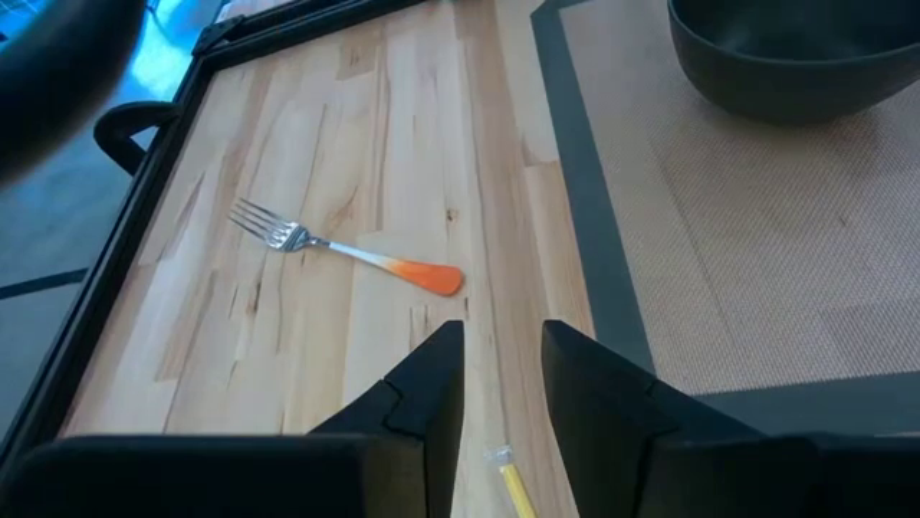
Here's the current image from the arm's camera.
- how far r the fingers from the thin silver fork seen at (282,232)
[A] 96.6 cm
[B] 56.1 cm
[C] 18.9 cm
[D] 32.5 cm
- [D]
